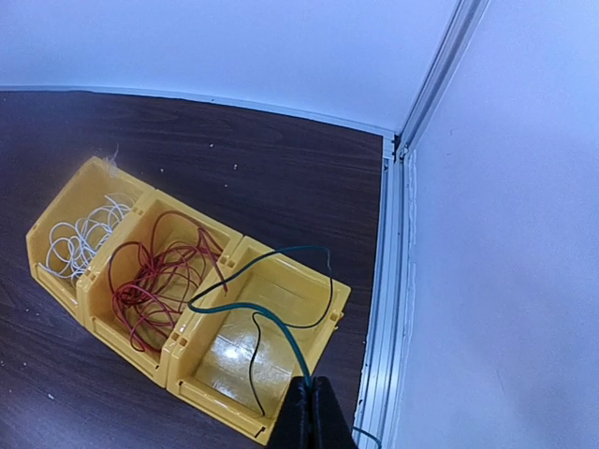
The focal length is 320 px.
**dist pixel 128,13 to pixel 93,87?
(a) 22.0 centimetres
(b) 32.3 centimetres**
a

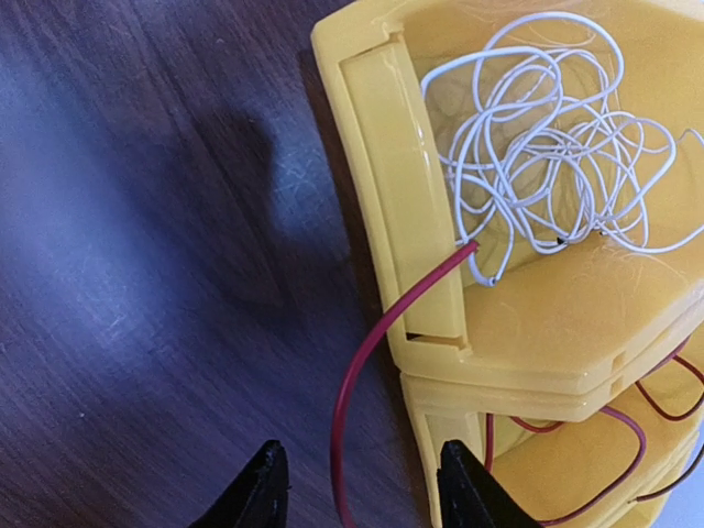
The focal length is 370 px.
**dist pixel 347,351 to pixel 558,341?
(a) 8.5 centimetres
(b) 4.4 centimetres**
a

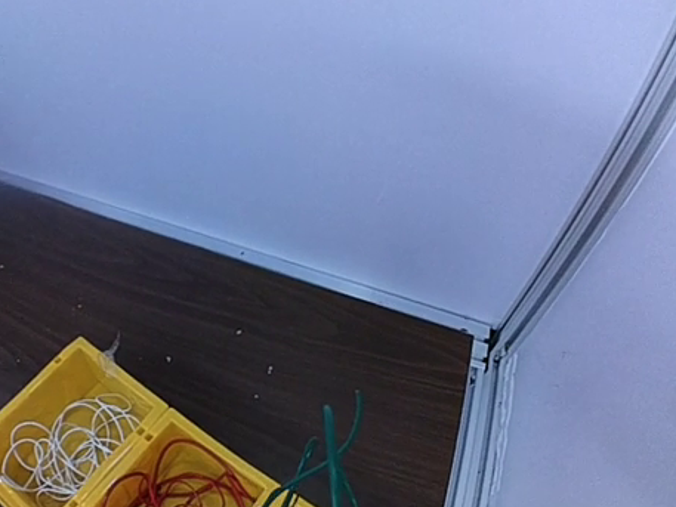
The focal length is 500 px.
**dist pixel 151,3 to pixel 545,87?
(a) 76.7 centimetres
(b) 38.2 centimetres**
b

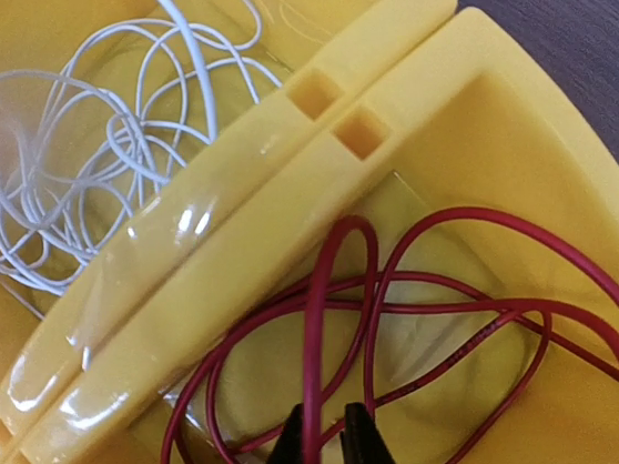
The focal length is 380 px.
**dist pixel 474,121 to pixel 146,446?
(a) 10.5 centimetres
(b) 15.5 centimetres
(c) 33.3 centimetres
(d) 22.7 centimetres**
b

